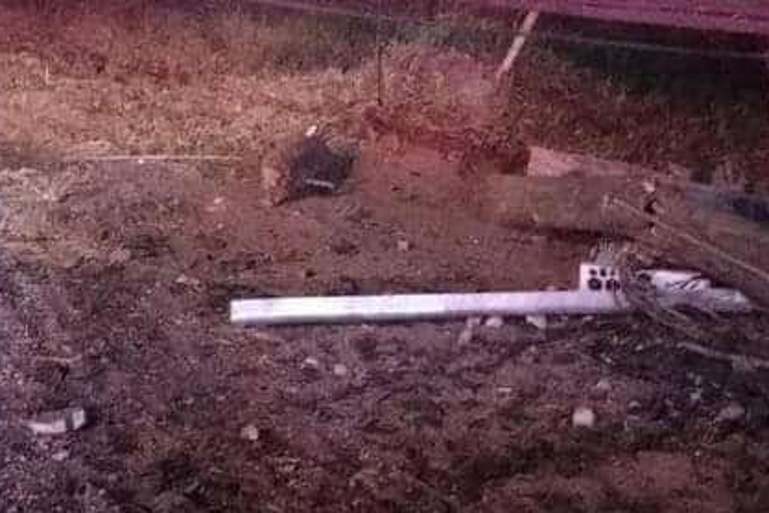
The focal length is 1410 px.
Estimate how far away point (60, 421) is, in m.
5.141
